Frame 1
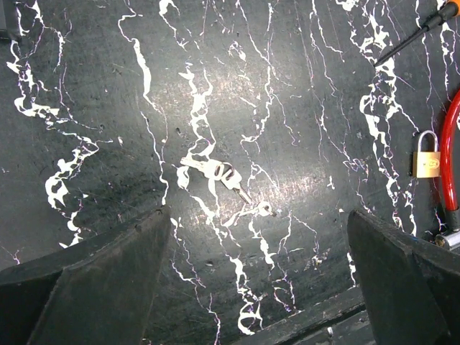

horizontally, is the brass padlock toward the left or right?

Right

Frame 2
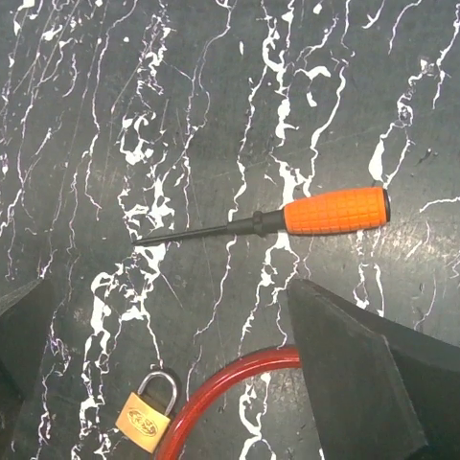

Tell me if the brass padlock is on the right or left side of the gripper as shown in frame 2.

Left

